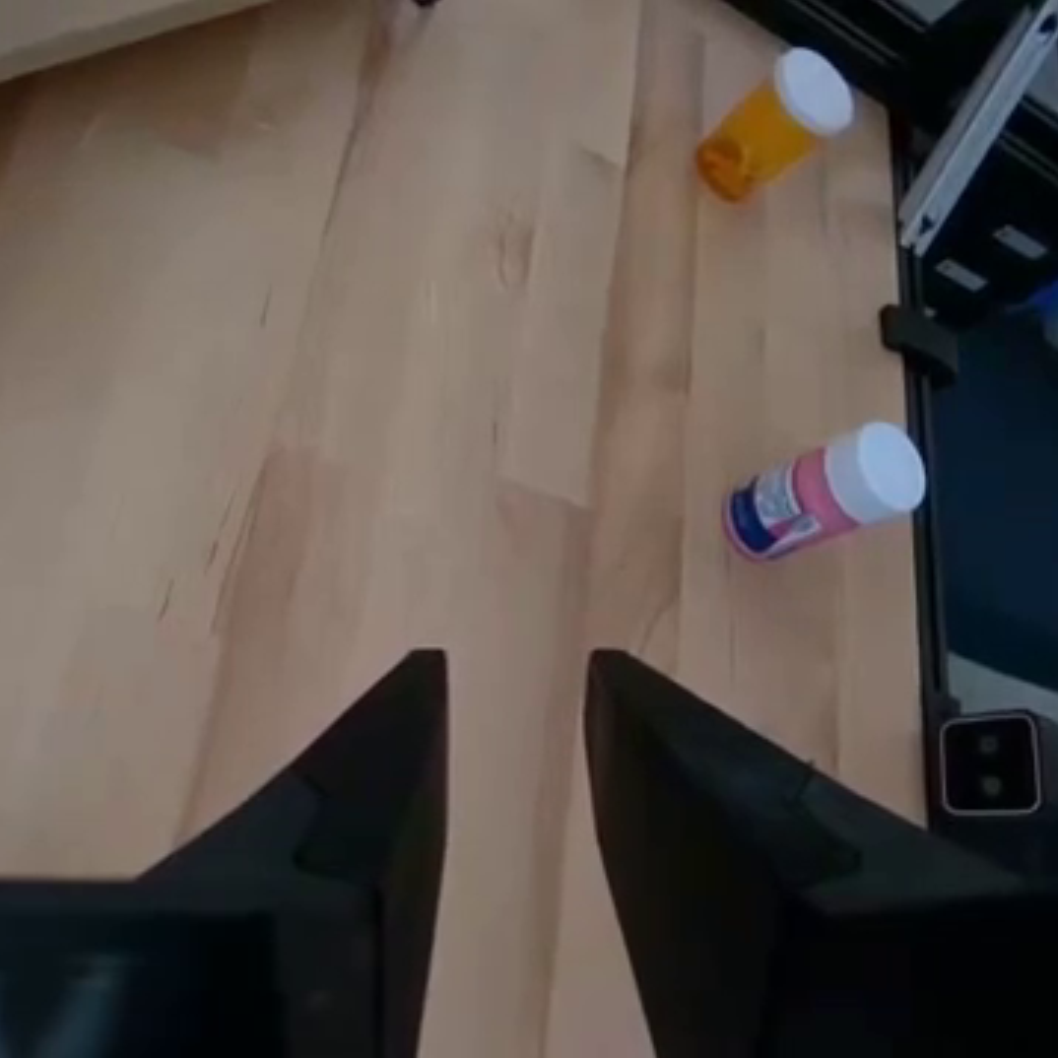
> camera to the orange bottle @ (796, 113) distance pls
roughly 45.1 cm
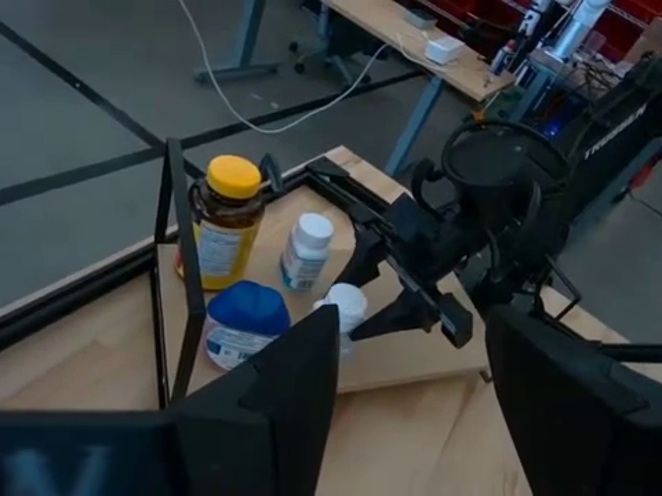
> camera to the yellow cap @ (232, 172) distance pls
roughly 41.1 cm
